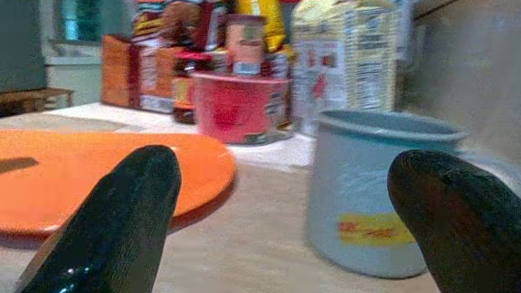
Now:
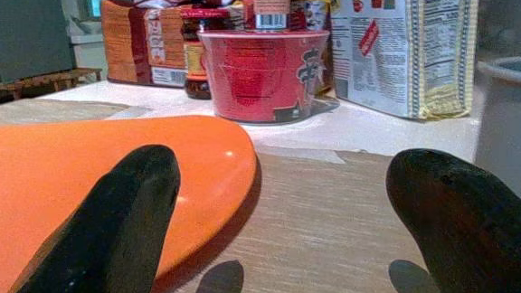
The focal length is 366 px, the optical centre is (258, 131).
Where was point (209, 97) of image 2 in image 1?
[192, 122]
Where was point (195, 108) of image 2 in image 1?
[183, 130]
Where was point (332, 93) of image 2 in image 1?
[290, 127]
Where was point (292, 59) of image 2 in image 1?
[261, 98]
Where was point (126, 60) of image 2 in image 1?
[120, 86]
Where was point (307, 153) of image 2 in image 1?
[268, 164]
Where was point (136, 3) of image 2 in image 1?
[134, 41]
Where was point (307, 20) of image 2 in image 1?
[274, 68]
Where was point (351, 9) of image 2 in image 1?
[307, 64]
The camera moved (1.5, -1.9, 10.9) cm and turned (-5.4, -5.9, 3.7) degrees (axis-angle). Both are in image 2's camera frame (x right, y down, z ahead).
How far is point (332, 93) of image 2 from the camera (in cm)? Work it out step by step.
Match in image 1: (290, 127)
Lens distortion: small
Without the rotation = (290, 127) rotated by (5.4, 5.9, -3.7) degrees = (327, 89)
Shift in x = 327 − 332 = -5 px, too small to triangulate
Estimated depth ≈ 47.7 cm
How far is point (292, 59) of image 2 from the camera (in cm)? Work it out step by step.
Match in image 1: (261, 98)
Lens distortion: small
Without the rotation = (261, 98) rotated by (5.4, 5.9, -3.7) degrees = (296, 61)
Shift in x = 296 − 292 = 4 px, too small to triangulate
Estimated depth ≈ 32.4 cm
